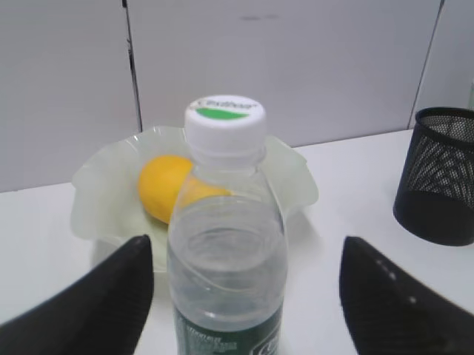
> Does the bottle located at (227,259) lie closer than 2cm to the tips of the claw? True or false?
False.
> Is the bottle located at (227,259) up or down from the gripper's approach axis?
Down.
